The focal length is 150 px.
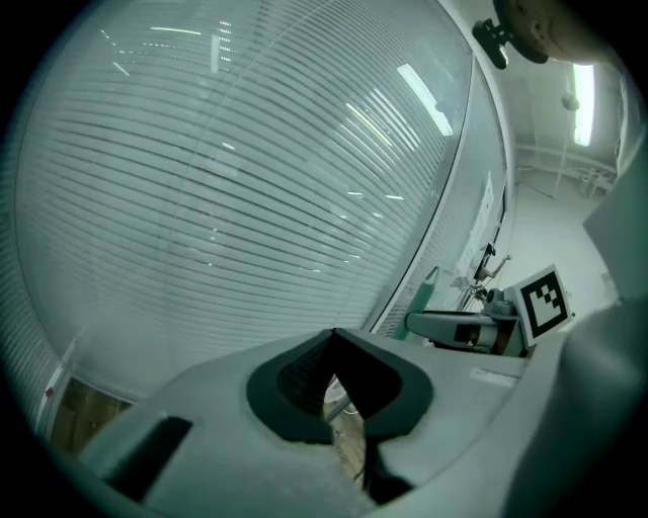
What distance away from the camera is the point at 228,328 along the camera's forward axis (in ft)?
1.019

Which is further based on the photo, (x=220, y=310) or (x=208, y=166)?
(x=220, y=310)

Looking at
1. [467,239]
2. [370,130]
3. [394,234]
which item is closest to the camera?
[370,130]

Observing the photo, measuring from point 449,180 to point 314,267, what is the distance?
550 millimetres

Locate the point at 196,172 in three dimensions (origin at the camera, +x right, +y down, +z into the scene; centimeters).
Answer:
(-21.0, -13.7, 18.4)

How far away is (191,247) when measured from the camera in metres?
0.222

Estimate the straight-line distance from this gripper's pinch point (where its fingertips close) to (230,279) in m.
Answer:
0.261

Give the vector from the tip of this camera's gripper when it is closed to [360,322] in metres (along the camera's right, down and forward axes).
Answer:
(0.123, 0.194, 0.436)

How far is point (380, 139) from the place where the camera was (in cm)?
30.5

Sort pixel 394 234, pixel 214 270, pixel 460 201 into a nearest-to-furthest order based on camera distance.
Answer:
pixel 214 270 → pixel 394 234 → pixel 460 201

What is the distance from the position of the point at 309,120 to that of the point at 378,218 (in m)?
0.281

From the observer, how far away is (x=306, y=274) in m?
0.355

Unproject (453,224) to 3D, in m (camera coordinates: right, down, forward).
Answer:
(0.579, -0.151, 0.574)

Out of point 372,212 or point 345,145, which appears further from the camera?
point 372,212

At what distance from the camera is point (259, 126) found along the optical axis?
200 millimetres

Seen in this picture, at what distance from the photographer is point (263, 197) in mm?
253

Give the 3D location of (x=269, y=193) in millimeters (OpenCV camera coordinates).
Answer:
(-102, -115, 256)

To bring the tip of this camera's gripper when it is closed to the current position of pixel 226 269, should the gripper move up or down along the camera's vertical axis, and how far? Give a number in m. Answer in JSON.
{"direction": "up", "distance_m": 0.029}

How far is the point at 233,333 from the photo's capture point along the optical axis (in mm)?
321

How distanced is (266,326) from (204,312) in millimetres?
155

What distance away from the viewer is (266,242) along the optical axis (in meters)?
0.286

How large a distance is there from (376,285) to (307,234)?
312 mm

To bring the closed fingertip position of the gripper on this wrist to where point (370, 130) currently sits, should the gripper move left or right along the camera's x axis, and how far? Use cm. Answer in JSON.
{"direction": "right", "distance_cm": 9.2}

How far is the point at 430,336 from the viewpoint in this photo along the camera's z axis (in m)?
0.143

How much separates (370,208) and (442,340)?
322mm

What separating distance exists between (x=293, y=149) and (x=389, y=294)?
0.516 meters

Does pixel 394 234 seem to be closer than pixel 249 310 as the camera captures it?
No
